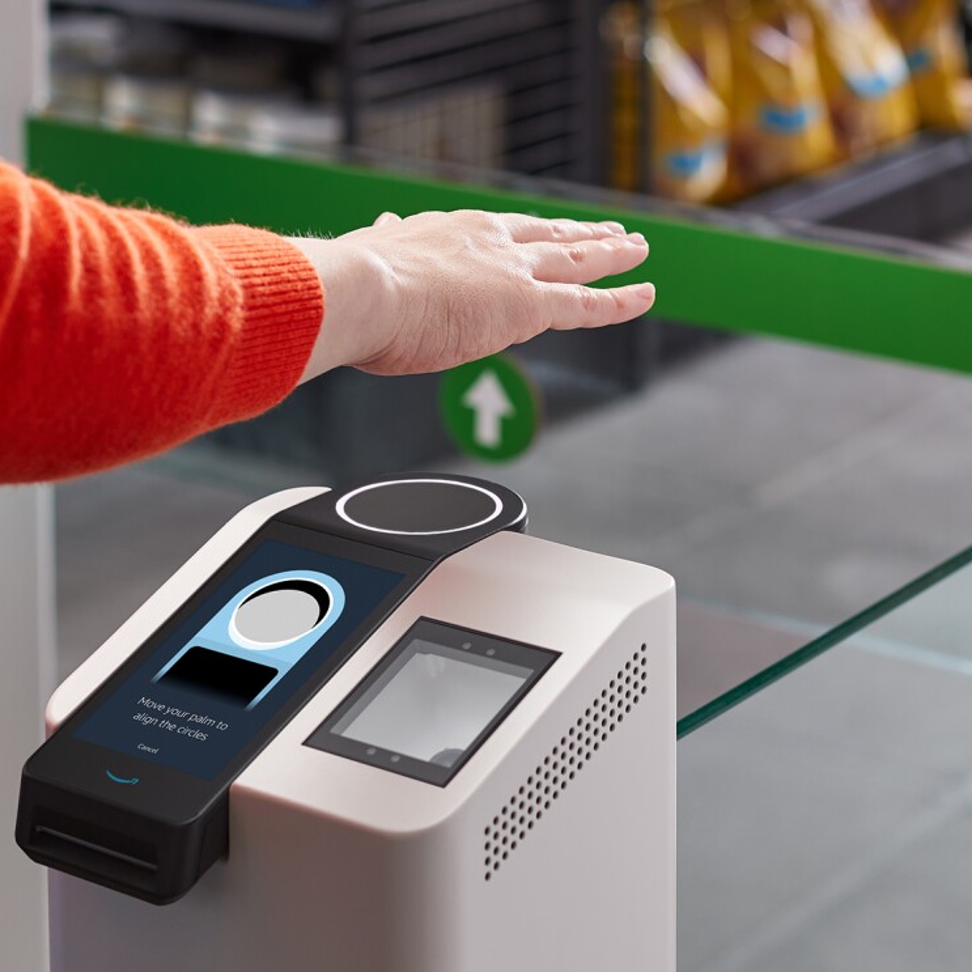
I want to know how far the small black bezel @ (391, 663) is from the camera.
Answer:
4.9 feet
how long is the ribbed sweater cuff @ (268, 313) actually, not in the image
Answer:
0.3 feet
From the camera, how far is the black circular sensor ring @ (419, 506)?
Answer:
5.2 feet
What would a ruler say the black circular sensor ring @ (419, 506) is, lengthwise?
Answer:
0.3 feet
